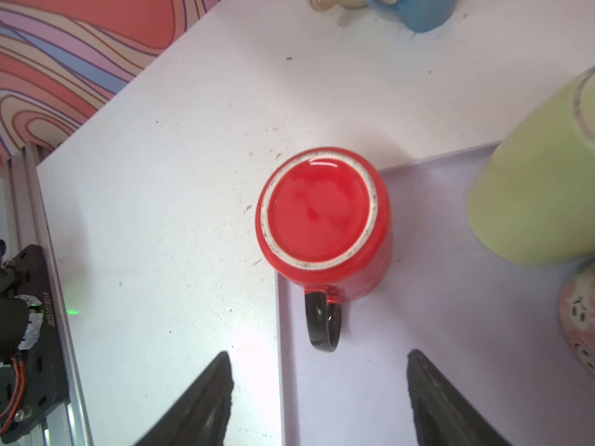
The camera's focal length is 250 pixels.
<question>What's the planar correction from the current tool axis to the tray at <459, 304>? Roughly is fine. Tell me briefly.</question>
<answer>It's 11 cm right and 5 cm down.</answer>
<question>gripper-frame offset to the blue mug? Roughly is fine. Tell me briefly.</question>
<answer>Approximately 12 cm right, 15 cm up and 26 cm forward.</answer>
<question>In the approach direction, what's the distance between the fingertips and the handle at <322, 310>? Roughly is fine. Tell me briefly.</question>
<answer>Close to 5 cm.</answer>
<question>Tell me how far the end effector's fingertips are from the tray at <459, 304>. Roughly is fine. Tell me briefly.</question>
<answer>My estimate: 14 cm.</answer>
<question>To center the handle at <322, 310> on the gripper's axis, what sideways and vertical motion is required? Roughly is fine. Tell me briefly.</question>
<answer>Move 1 cm right and 2 cm down.</answer>
